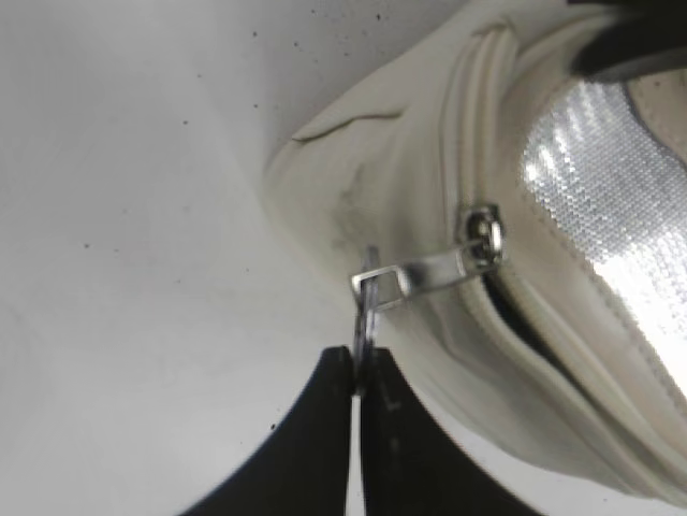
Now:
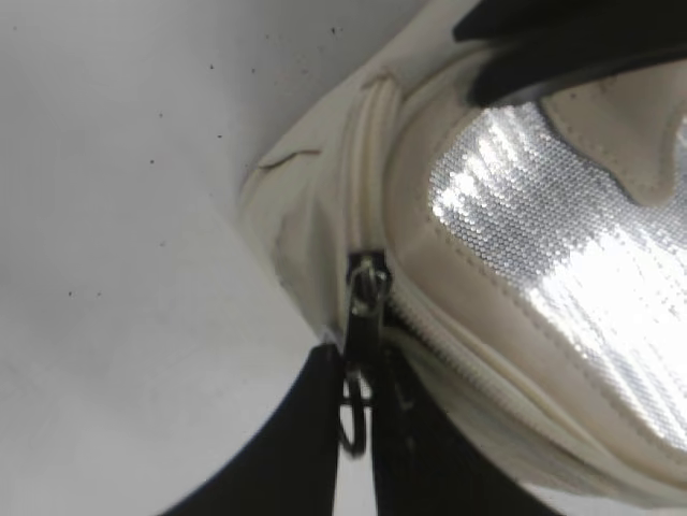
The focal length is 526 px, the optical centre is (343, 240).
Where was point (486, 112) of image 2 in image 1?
[581, 84]
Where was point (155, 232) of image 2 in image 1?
[176, 195]
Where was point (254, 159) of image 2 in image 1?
[287, 134]
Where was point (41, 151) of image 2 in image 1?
[69, 94]
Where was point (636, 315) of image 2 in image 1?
out of view
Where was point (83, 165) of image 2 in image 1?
[111, 115]
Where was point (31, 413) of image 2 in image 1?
[25, 366]
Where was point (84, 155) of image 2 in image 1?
[113, 105]
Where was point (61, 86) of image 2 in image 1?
[99, 31]
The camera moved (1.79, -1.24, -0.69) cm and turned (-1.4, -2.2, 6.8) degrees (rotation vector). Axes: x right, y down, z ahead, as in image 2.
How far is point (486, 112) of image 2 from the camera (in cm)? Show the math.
Match in image 1: (581, 84)
Lens distortion: small
Without the rotation = (581, 84) rotated by (1.4, 2.2, -6.8) degrees = (586, 38)
Shift in x = 586 - 486 = 100 px
Pixels from centre = 586 - 343 = 243 px
Depth = (focal length · move right - pixels from centre · move ahead) / shift = (526 · 1.79 - 243 · (-0.69)) / 100 = (941.54 - (-167.67)) / 100 = 1109.21 / 100 = 11.1 cm
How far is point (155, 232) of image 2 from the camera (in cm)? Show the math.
Match in image 1: (176, 195)
Lens distortion: small
Without the rotation = (176, 195) rotated by (1.4, 2.2, -6.8) degrees = (193, 201)
Shift in x = 193 - 155 = 38 px
Pixels from centre = 193 - 343 = -150 px
Depth = (focal length · move right - pixels from centre · move ahead) / shift = (526 · 1.79 - (-150) · (-0.69)) / 38 = (941.54 - 103.5) / 38 = 838.04 / 38 = 22.1 cm
